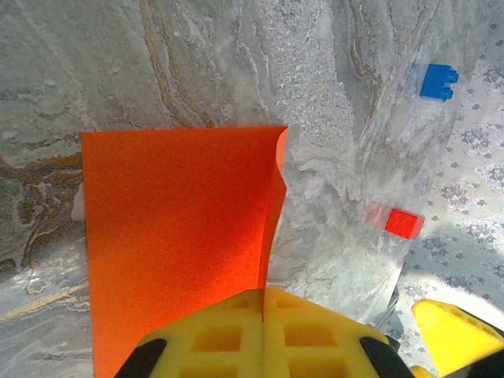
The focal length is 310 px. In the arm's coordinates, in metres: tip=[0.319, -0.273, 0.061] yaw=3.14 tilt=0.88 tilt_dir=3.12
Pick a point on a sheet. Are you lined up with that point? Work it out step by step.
Sheet: at (173, 236)
Spot straight below the gripper: (174, 249)
Gap right in the image ≈ 0.000 m
Gap up in the image ≈ 0.006 m
Image right, in the arm's axes = (cos(yaw), sin(yaw)) = (cos(3.14), sin(3.14)) = (-1.000, 0.002)
Image up, in the arm's axes = (-sin(yaw), cos(yaw)) = (-0.002, -1.000)
Move = gap right × image right + gap up × image up = 0.000 × (-1.000, 0.002) + 0.006 × (-0.002, -1.000) = (0.000, -0.006) m
Target = tip + move = (0.319, -0.273) + (0.000, -0.006) = (0.319, -0.279) m
Distance to move = √(0.000² + (-0.006)²) = 0.006 m
Lined up (within 0.02 m)? 0.006 < 0.02, so yes
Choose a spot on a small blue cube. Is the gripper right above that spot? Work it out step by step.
Small blue cube: at (438, 81)
Spot straight below the gripper: (174, 249)
Gap right in the image ≈ 0.305 m
Gap up in the image ≈ 0.031 m
Image right, in the arm's axes = (cos(yaw), sin(yaw)) = (cos(3.14), sin(3.14)) = (-1.000, 0.002)
Image up, in the arm's axes = (-sin(yaw), cos(yaw)) = (-0.002, -1.000)
Move = gap right × image right + gap up × image up = 0.305 × (-1.000, 0.002) + 0.031 × (-0.002, -1.000) = (-0.305, -0.030) m
Target = tip + move = (0.319, -0.273) + (-0.305, -0.030) = (0.014, -0.303) m
Distance to move = √((-0.305)² + (-0.030)²) = 0.306 m
Lined up (within 0.02 m)? 0.306 ≥ 0.02, so no
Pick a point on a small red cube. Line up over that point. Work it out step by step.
Small red cube: at (404, 224)
Spot straight below the gripper: (174, 249)
Gap right in the image ≈ 0.299 m
Gap up in the image ≈ -0.131 m (measured parallel to the ground, though from here the point appears above the landing spot)
Image right, in the arm's axes = (cos(yaw), sin(yaw)) = (cos(3.14), sin(3.14)) = (-1.000, 0.002)
Image up, in the arm's axes = (-sin(yaw), cos(yaw)) = (-0.002, -1.000)
Move = gap right × image right + gap up × image up = 0.299 × (-1.000, 0.002) + (-0.131) × (-0.002, -1.000) = (-0.299, 0.132) m
Target = tip + move = (0.319, -0.273) + (-0.299, 0.132) = (0.020, -0.141) m
Distance to move = √((-0.299)² + 0.132²) = 0.327 m
Lined up before the move (within 0.02 m)? 0.327 ≥ 0.02, so no
